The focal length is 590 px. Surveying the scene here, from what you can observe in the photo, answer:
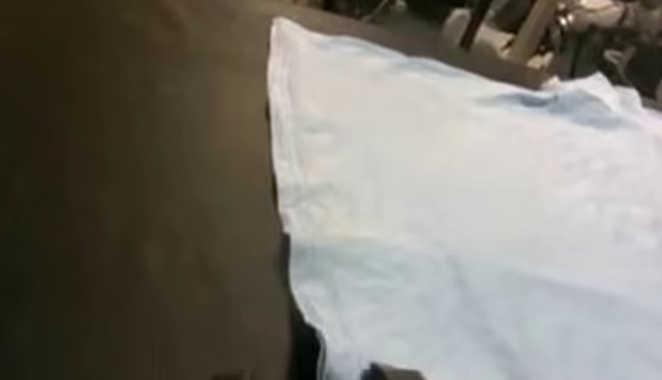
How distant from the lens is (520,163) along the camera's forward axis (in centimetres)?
47.2

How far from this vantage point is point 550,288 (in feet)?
1.130

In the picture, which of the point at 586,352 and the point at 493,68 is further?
the point at 493,68

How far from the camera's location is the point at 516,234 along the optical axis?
15.11 inches

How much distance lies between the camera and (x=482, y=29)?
114.93 inches

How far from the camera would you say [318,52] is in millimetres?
526

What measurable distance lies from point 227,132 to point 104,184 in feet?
0.327

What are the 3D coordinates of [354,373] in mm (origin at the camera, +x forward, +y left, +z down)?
(233, -9, 74)

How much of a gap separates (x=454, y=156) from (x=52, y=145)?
27.8 centimetres

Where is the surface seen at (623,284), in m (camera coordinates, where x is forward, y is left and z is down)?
(0.375, -0.183, 0.060)

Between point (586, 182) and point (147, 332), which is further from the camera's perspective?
point (586, 182)

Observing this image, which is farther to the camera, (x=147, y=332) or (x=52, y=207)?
(x=52, y=207)

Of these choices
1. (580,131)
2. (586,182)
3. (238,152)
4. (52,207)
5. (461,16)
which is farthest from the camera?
(461,16)

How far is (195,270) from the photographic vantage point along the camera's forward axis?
0.881 ft

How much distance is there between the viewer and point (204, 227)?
295 mm

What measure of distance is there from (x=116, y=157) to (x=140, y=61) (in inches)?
4.88

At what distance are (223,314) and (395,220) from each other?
13.5 cm

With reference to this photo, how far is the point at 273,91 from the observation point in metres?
0.441

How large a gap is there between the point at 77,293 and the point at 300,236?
11.8 cm

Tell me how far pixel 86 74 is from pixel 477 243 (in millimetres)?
273

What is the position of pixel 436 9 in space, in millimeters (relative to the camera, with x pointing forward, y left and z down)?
(4010, -682, -1173)

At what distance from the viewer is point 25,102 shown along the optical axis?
335 mm

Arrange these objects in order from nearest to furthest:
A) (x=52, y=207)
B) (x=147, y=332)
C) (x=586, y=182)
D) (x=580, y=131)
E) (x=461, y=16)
(x=147, y=332) < (x=52, y=207) < (x=586, y=182) < (x=580, y=131) < (x=461, y=16)
